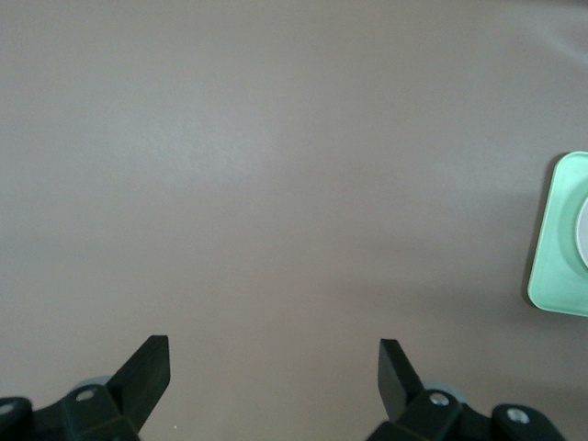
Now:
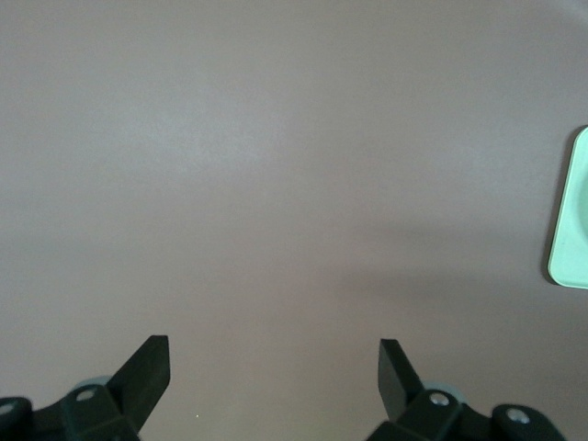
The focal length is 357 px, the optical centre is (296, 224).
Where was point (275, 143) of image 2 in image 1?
[263, 158]
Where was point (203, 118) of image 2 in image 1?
[194, 131]
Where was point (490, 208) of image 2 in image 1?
[472, 229]
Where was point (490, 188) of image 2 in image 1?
[472, 210]
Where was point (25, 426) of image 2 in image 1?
on the gripper
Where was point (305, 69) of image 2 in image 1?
[295, 88]
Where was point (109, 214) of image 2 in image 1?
[97, 221]
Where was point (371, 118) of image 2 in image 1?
[358, 138]
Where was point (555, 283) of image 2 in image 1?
[534, 306]
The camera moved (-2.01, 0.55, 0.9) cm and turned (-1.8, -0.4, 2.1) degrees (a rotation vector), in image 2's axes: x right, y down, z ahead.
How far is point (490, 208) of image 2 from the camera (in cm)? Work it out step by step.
Match in image 1: (472, 229)
Lens distortion: small
With the camera's turn undone = (472, 229) rotated by (1.8, 0.4, -2.1) degrees = (475, 211)
Parallax in x = 475 − 490 = -15 px
Pixels from centre = 475 − 296 = 179 px
Depth = (focal length × move right − pixels from centre × move ahead) / parallax = (357 × (-2.01) − 179 × 0.9) / (-15) = (-717.57 − 161.1) / (-15) = -878.67 / (-15) = 58.6 cm
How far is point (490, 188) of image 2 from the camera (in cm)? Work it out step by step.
Match in image 1: (472, 210)
Lens distortion: small
With the camera's turn undone = (472, 210) rotated by (1.8, 0.4, -2.1) degrees = (475, 192)
Parallax in x = 475 − 490 = -15 px
Pixels from centre = 475 − 296 = 179 px
Depth = (focal length × move right − pixels from centre × move ahead) / parallax = (357 × (-2.01) − 179 × 0.9) / (-15) = (-717.57 − 161.1) / (-15) = -878.67 / (-15) = 58.6 cm
